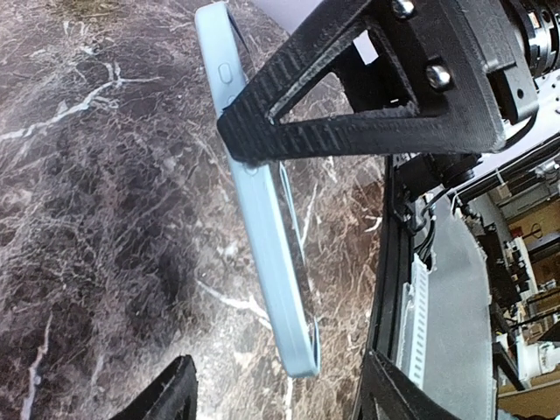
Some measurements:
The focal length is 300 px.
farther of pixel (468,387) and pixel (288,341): Pixel (468,387).
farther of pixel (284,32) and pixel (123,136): Pixel (284,32).
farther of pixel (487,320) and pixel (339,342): Pixel (487,320).
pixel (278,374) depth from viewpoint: 19.7 cm.
